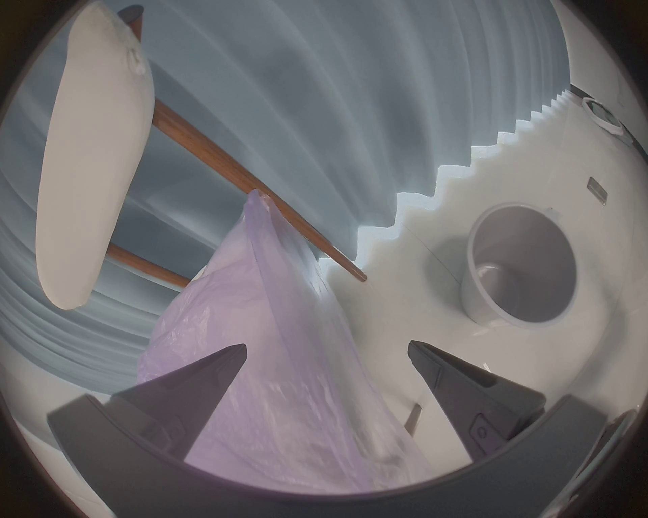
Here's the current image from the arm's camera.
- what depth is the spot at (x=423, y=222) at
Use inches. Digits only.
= 21.4
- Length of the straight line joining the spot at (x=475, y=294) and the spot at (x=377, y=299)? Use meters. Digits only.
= 0.313
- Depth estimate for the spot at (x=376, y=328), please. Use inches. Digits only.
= 19.3
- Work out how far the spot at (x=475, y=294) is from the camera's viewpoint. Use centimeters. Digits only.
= 23.6
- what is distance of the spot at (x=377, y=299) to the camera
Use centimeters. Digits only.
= 52.9
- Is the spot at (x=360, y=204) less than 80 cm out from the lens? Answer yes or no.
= yes
